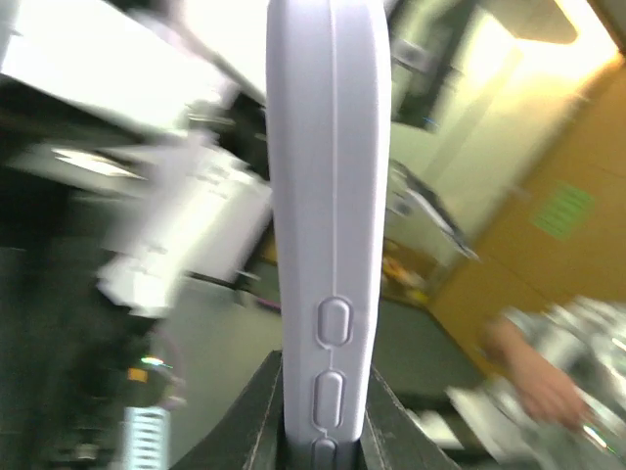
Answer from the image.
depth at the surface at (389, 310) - 3.45 m.
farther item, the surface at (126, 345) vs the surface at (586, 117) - The surface at (586, 117).
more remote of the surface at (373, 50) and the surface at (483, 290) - The surface at (483, 290).
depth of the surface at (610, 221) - 2.67 m.
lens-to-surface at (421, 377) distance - 2.70 m.
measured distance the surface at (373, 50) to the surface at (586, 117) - 3.66 m.
